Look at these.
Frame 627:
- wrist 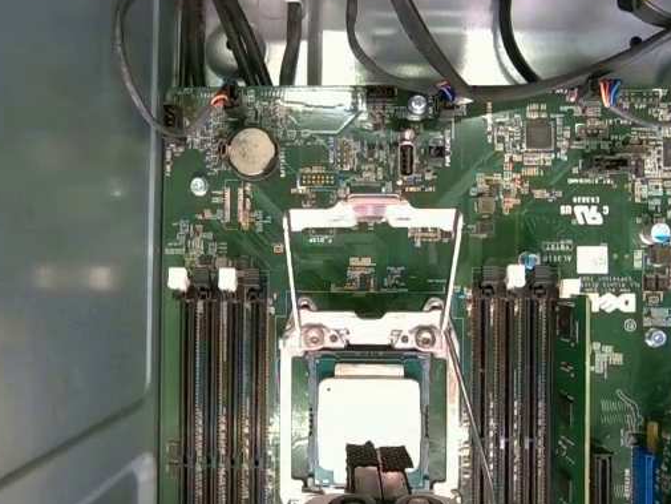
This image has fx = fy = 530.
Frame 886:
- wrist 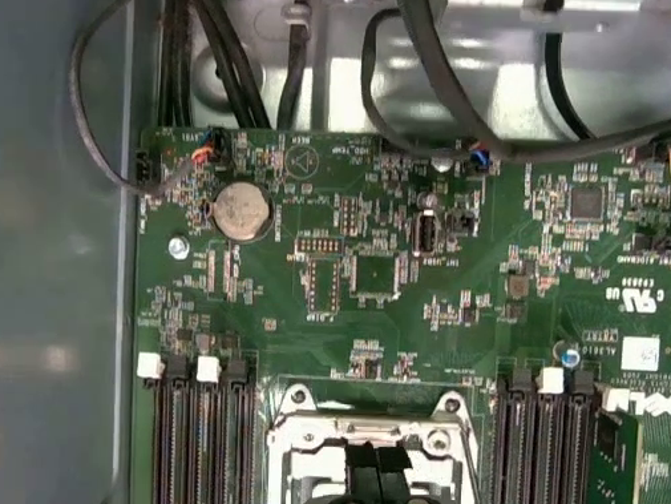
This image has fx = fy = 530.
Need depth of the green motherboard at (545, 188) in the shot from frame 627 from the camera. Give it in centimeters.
Roughly 22.2 centimetres.

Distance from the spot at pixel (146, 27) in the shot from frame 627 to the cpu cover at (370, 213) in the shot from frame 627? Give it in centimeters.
Roughly 12.0 centimetres.

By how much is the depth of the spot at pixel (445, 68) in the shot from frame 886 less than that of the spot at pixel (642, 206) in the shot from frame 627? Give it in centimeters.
9.2 centimetres.

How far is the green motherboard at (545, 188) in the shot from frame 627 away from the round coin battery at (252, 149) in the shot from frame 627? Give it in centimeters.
Roughly 12.6 centimetres.

